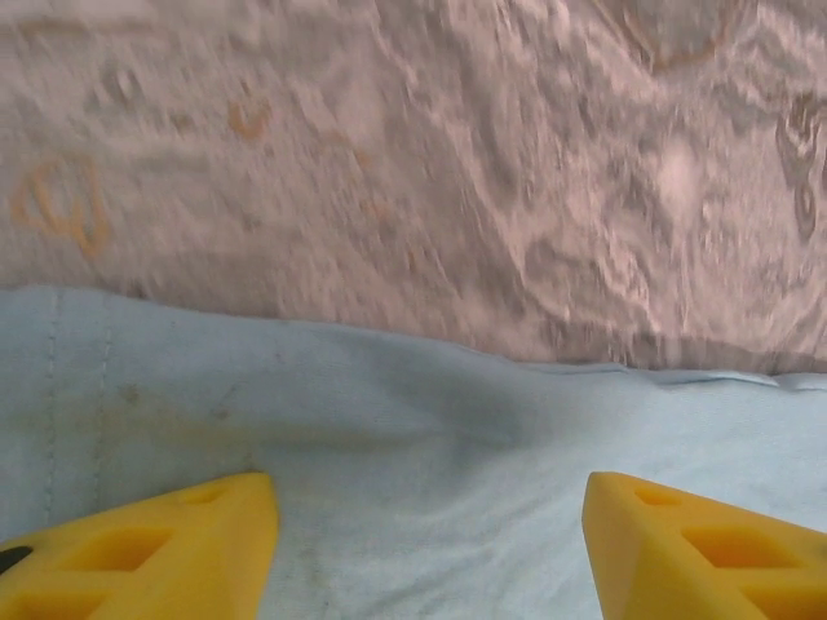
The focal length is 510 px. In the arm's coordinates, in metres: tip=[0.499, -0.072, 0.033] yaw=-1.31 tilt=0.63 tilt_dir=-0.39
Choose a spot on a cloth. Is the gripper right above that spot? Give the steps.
Cloth: at (429, 464)
Going straight down, the gripper lands at: (406, 486)
Offset right in the picture ~ 0.005 m
Offset up in the picture ~ 0.004 m
Picture right, in the arm's axes = (cos(yaw), sin(yaw)) = (cos(-1.31), sin(-1.31)) = (0.258, -0.966)
Picture up, in the arm's axes = (-sin(yaw), cos(yaw)) = (0.966, 0.258)
Move = offset right * picture right + offset up * picture up = 0.005 * (0.258, -0.966) + 0.004 * (0.966, 0.258) = (0.005, -0.004) m
Goal = tip + move = (0.499, -0.072) + (0.005, -0.004) = (0.504, -0.076) m
Length of the move = sqrt(0.005**2 + (-0.004)**2) = 0.006 m
Lined up (within 0.02 m)? 0.006 < 0.02, so yes
